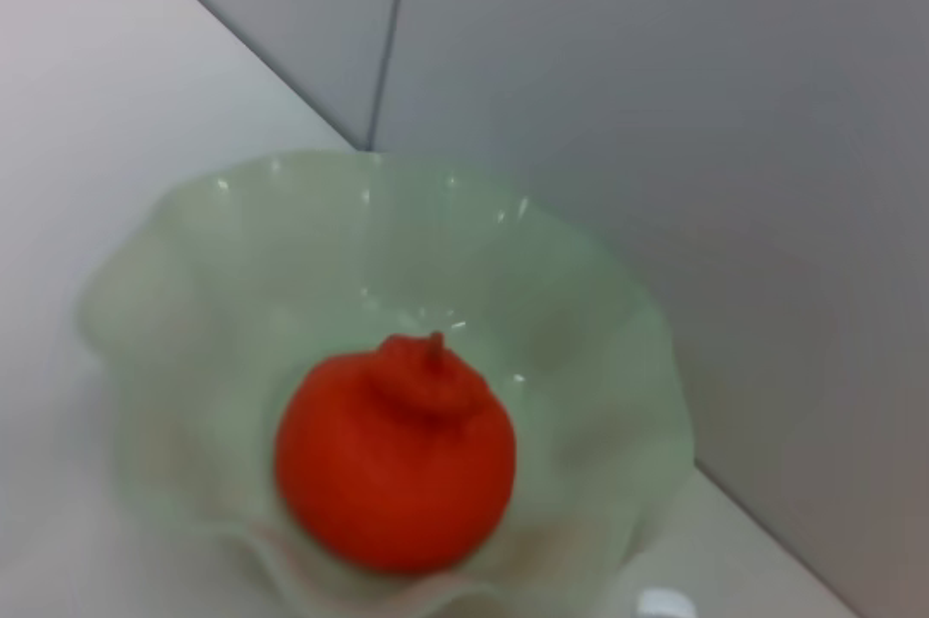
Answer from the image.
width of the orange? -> It's about 0.079 meters across.
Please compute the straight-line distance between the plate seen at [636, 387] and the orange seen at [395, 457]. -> They're about 0.105 meters apart.
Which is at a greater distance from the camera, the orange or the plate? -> The plate is more distant.
